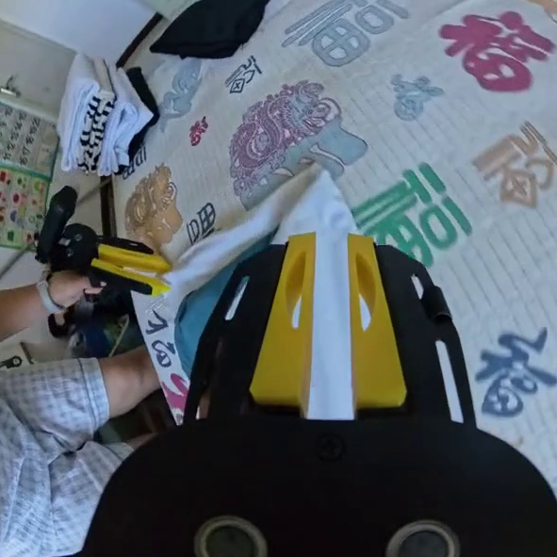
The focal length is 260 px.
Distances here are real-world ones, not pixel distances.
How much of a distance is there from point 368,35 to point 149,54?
24.02 inches

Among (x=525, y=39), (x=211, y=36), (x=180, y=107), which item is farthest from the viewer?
(x=180, y=107)

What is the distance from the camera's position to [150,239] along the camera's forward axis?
1.409ft

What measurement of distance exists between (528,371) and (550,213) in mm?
134

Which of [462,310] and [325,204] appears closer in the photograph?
[462,310]

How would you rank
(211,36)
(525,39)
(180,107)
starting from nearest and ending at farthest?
(525,39) → (211,36) → (180,107)

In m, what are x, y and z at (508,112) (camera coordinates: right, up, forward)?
(0.197, 0.144, 0.143)

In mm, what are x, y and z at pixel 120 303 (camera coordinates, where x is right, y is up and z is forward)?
(-715, -127, 1112)

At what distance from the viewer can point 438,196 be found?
188 millimetres

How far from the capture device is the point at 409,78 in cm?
19.3

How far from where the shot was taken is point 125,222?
0.473m

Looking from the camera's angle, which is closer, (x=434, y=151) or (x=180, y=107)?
(x=434, y=151)

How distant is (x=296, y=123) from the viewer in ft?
0.869

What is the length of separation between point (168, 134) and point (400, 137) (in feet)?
1.305

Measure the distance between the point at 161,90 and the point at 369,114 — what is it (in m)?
0.465

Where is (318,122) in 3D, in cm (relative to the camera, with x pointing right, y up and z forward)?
(3.7, 16.5, 25.0)

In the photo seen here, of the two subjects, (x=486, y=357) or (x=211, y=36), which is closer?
(x=486, y=357)

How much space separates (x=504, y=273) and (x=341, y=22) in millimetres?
349

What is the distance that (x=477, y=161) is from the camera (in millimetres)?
166

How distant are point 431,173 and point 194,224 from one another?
301 mm

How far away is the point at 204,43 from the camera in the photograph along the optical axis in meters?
0.330

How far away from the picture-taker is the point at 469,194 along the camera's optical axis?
0.172 m

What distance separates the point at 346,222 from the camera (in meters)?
0.235
